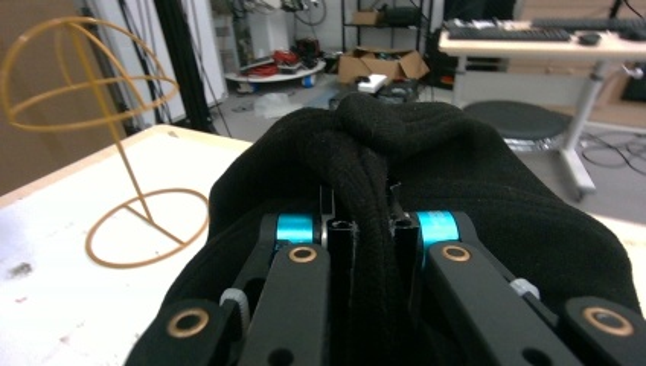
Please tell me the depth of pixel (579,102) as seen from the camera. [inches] It's about 62.7 in away.
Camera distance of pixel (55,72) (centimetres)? Approximately 155.9 cm.
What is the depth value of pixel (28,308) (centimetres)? 34.6 cm from the camera.
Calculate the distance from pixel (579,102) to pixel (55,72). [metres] It comes to 2.518 m.
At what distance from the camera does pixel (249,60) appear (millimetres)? 3121 mm or so.
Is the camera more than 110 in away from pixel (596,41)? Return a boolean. False
